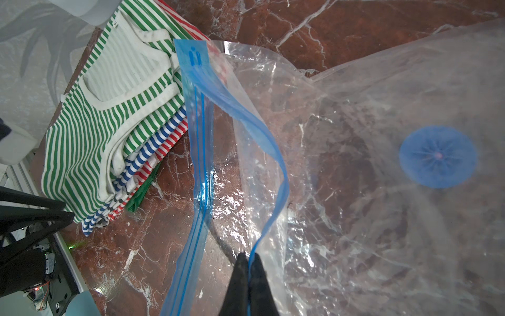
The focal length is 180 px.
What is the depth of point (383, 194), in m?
0.175
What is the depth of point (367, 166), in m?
0.183
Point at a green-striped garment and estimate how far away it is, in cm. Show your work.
Pixel: (125, 97)
Edges: (66, 202), (171, 17)
Span in the image = √((171 − 66)² + (202 − 17)²) = 213 px
True span ≈ 28.0 cm
Depth = focal length × true span / span in the image = 180 × 28.0 / 213 = 23.7 cm
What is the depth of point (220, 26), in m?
0.275
